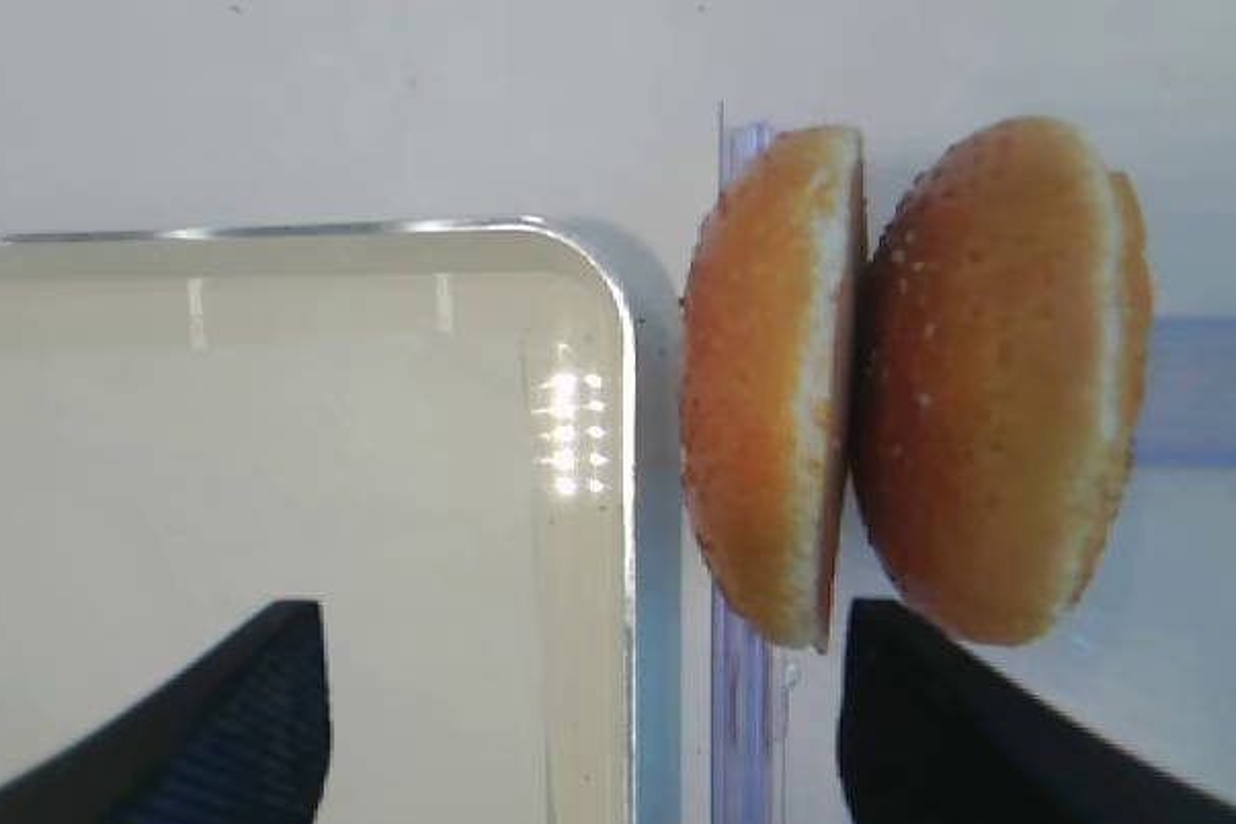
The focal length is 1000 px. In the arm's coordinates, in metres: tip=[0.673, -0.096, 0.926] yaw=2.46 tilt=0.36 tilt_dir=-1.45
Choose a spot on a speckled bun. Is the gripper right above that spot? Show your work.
Speckled bun: pixel (781, 244)
Going straight down, the gripper lands at: (723, 492)
Error right in the image ≈ 0.020 m
Error up in the image ≈ 0.053 m
Image right, in the arm's axes = (cos(yaw), sin(yaw)) = (cos(2.46), sin(2.46)) = (-0.777, 0.630)
Image up, in the arm's axes = (-sin(yaw), cos(yaw)) = (-0.630, -0.777)
Move = error right × image right + error up × image up = 0.020 × (-0.777, 0.630) + 0.053 × (-0.630, -0.777) = (-0.049, -0.029) m
Target = tip + move = (0.673, -0.096) + (-0.049, -0.029) = (0.624, -0.125) m
Distance to move = √((-0.049)² + (-0.029)²) = 0.057 m
Lined up (within 0.02 m)? 0.057 ≥ 0.02, so no
